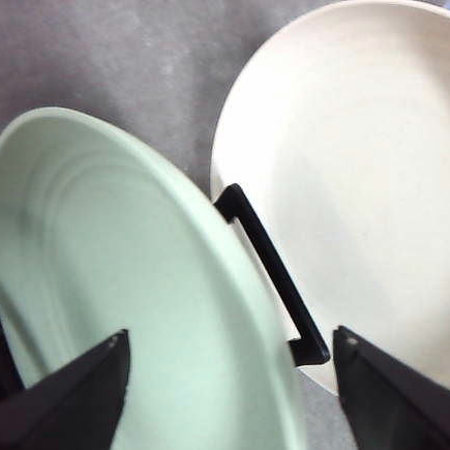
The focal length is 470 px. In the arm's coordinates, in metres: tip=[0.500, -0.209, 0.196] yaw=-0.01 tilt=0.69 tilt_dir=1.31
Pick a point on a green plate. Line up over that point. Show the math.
Green plate: pixel (106, 243)
Spot straight below the gripper: (210, 355)
Offset right in the picture ≈ -0.041 m
Offset up in the picture ≈ 0.048 m
Picture right, in the arm's axes = (cos(yaw), sin(yaw)) = (cos(-0.01), sin(-0.01)) = (1.000, -0.010)
Picture up, in the arm's axes = (-sin(yaw), cos(yaw)) = (0.010, 1.000)
Move = offset right × picture right + offset up × picture up = -0.041 × (1.000, -0.010) + 0.048 × (0.010, 1.000) = (-0.041, 0.048) m
Target = tip + move = (0.500, -0.209) + (-0.041, 0.048) = (0.459, -0.161) m
Length of the move = √((-0.041)² + 0.048²) = 0.063 m
Already lined up (within 0.02 m)? 0.063 ≥ 0.02, so no
